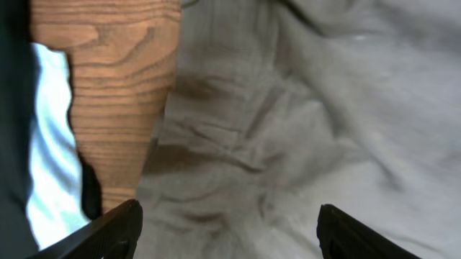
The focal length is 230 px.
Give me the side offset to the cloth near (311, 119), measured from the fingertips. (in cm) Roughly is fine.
right: 6
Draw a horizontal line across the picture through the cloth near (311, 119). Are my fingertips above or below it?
below
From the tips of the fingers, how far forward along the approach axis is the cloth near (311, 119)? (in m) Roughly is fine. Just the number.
0.08
